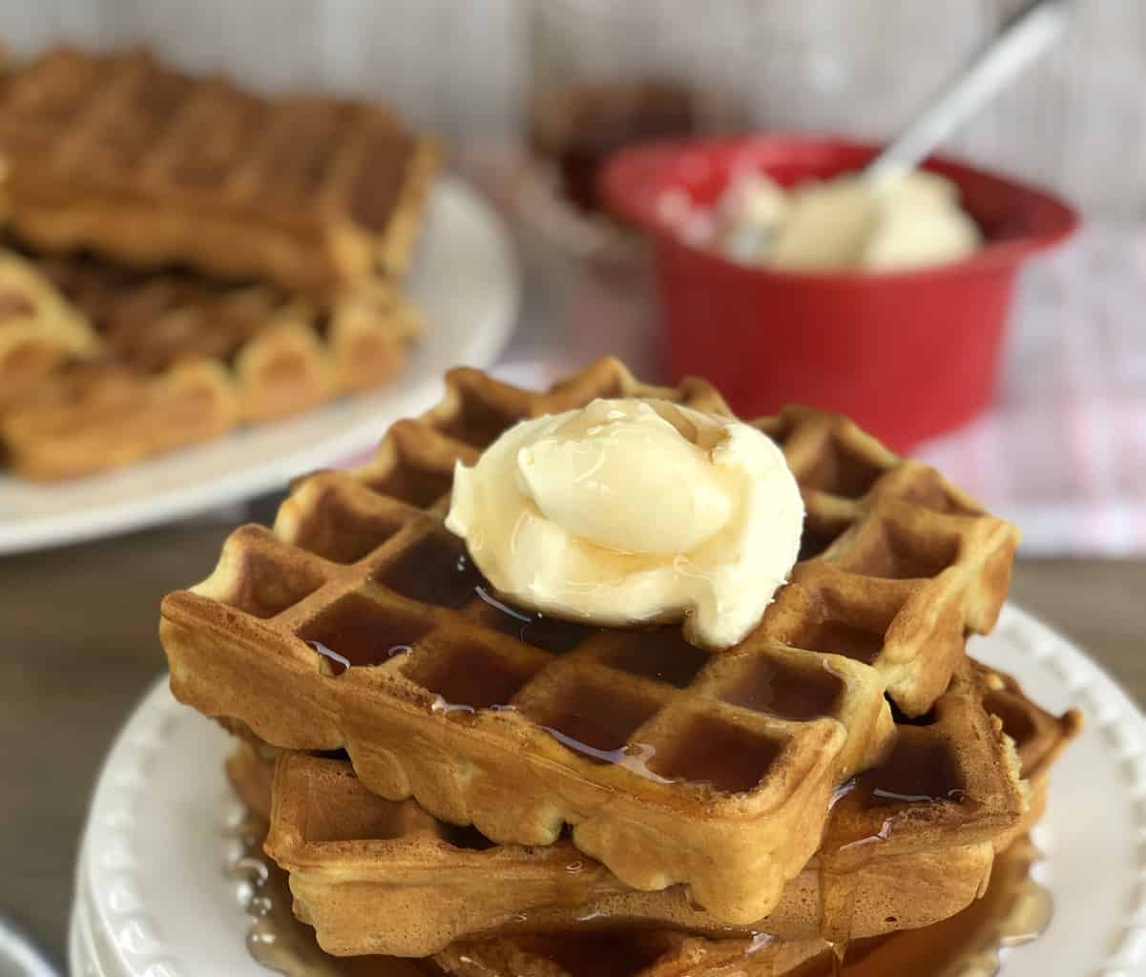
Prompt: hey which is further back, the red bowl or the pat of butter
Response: the red bowl

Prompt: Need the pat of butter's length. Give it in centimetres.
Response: 5.1 cm

